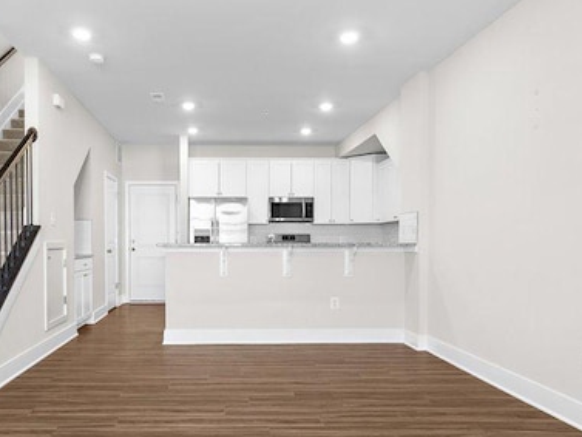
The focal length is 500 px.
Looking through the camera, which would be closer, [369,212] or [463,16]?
[463,16]

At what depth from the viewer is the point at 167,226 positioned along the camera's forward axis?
8.47 metres

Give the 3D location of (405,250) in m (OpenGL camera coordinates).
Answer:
(1.20, -0.37, -5.52)

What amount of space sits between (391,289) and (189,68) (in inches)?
123

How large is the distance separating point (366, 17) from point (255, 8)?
851 mm

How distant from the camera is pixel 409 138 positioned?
5431mm

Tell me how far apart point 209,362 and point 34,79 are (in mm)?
3043

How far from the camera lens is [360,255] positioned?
554cm

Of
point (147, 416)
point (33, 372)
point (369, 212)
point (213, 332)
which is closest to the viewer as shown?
point (147, 416)

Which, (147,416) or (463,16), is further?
(463,16)

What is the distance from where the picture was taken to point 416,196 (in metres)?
5.31

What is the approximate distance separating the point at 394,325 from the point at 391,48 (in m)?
2.81

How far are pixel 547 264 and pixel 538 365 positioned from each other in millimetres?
667

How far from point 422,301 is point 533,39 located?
2526 mm

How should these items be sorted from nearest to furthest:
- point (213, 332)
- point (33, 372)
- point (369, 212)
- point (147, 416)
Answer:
point (147, 416)
point (33, 372)
point (213, 332)
point (369, 212)

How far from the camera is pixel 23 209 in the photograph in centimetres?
416

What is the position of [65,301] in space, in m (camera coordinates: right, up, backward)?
(-2.43, -0.90, -5.06)

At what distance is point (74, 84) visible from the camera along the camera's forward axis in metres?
5.18

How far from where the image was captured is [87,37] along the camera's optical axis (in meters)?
4.03

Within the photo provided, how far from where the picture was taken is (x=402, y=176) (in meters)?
5.60

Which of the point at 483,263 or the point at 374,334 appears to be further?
the point at 374,334

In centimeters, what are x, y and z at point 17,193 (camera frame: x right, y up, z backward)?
(-240, 22, -414)

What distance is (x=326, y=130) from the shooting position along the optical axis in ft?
25.2
